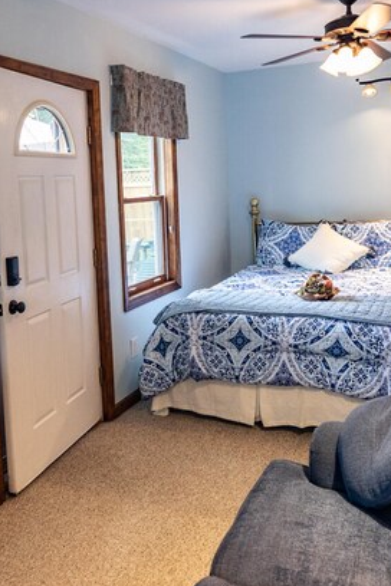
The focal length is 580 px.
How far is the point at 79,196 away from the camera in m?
3.38

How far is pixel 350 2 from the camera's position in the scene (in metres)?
3.12

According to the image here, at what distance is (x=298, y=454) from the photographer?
10.8ft

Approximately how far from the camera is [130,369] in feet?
13.4

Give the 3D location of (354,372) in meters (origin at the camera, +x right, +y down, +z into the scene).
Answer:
(0.89, 0.42, 3.30)

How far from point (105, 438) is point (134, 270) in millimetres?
1238

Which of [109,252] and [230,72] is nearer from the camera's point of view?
[109,252]

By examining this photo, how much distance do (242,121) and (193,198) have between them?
1151 mm

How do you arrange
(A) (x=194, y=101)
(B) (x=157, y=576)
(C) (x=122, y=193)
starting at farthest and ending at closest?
(A) (x=194, y=101)
(C) (x=122, y=193)
(B) (x=157, y=576)

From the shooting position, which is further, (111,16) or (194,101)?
(194,101)

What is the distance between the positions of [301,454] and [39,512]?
54.7 inches

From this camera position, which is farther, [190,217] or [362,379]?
[190,217]

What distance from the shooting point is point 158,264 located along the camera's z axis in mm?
4627

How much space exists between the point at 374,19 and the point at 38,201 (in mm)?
2006

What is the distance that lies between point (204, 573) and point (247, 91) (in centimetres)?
433

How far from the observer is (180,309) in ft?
12.3

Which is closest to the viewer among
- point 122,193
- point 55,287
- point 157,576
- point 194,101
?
point 157,576

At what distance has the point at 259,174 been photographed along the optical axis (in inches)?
219

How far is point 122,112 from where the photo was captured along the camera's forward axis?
3615mm

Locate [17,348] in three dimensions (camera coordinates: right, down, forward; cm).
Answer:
(-89, 25, 296)

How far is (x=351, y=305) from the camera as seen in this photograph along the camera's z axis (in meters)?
3.59

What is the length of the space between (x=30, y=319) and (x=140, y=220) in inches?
59.6

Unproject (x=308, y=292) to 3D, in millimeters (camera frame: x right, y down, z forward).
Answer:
(737, -31, 3776)
